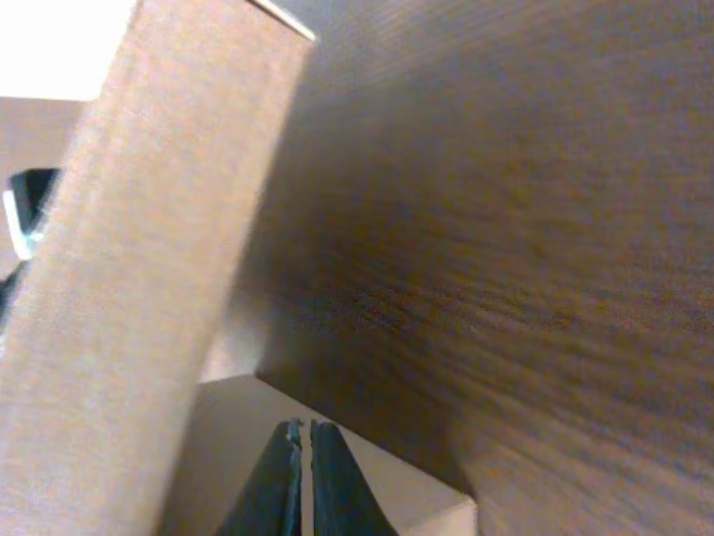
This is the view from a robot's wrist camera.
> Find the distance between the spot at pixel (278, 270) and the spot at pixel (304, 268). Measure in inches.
1.2 in
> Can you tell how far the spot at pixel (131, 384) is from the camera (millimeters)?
102 mm
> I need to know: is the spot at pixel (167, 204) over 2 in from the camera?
yep
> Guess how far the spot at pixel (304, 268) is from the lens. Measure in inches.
9.0 in
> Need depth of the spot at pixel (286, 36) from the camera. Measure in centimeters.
11.5 cm
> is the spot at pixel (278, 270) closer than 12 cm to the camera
nope
